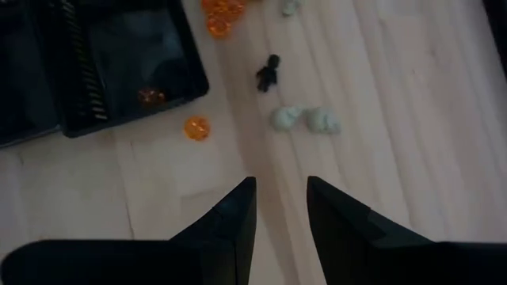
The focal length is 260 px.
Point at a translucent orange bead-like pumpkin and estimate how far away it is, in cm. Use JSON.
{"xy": [198, 127], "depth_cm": 23.4}
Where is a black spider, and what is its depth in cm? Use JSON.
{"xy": [266, 74], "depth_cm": 24.2}
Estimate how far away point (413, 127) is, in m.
0.25
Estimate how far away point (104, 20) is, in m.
0.25
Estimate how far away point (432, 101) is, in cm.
25.5
